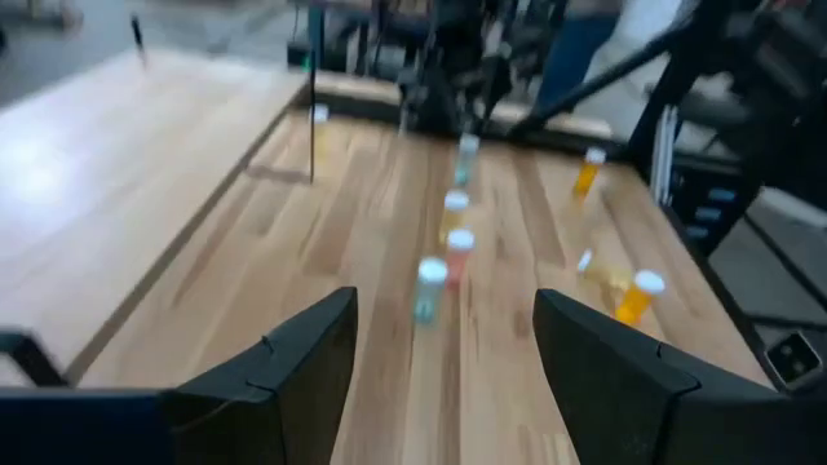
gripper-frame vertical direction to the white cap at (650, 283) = down
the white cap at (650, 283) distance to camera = 16.2 inches
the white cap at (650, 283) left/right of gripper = right
